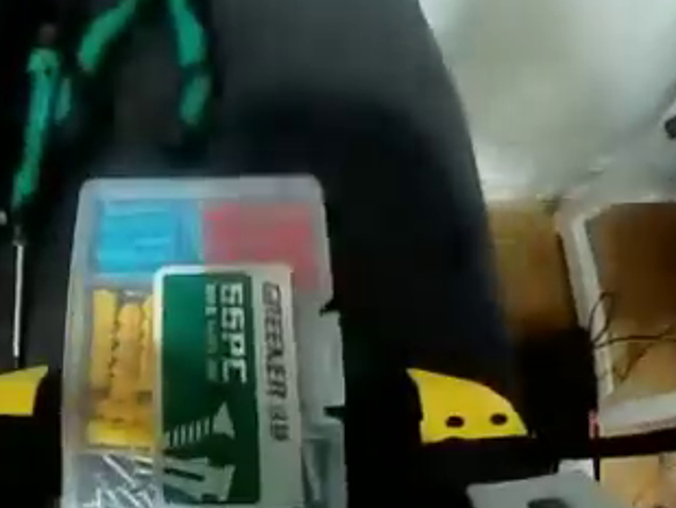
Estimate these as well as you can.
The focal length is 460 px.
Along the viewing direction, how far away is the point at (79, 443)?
8.3 cm from the camera.
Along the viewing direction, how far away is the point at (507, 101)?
72.5 cm from the camera.
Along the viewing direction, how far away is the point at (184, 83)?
15.8 cm from the camera.
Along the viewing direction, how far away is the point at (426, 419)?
9.5 cm from the camera.
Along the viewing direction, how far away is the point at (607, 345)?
99.9 cm from the camera.
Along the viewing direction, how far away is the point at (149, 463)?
8.5 cm from the camera.
